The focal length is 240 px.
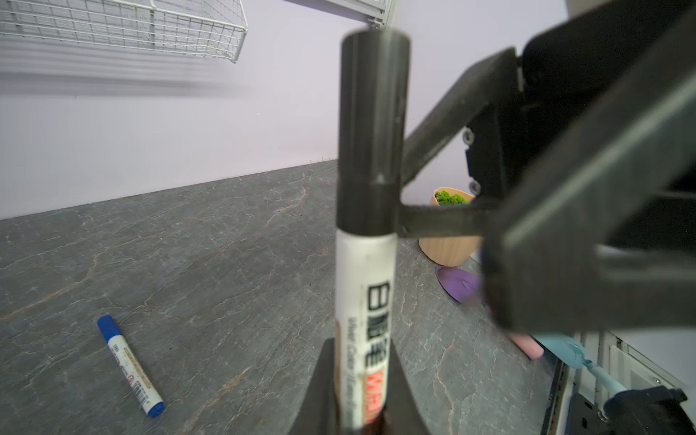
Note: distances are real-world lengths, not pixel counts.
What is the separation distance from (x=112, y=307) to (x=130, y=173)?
0.262 m

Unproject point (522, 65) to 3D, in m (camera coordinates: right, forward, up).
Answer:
(0.064, 0.093, 0.052)

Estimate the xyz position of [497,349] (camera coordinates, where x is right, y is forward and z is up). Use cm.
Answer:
(24.2, 40.9, -21.2)

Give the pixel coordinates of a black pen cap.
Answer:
[371,132]

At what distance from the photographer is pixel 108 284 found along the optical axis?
1.111 feet

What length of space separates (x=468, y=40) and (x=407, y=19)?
0.171m

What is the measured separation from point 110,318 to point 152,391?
11.1cm

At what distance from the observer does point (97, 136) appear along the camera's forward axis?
1.358 feet

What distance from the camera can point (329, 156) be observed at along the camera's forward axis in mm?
806

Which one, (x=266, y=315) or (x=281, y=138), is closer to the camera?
(x=266, y=315)

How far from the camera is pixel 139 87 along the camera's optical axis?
424mm

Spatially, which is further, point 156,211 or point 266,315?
point 156,211

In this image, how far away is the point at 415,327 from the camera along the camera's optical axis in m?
0.402

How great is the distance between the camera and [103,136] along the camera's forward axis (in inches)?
16.47

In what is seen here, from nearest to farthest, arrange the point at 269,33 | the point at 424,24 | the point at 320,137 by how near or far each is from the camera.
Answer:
the point at 269,33 → the point at 424,24 → the point at 320,137

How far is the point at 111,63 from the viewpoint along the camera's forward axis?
0.391 m

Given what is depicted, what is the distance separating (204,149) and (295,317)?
0.403 m

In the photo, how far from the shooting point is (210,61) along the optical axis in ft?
1.568

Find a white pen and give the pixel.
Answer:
[365, 301]
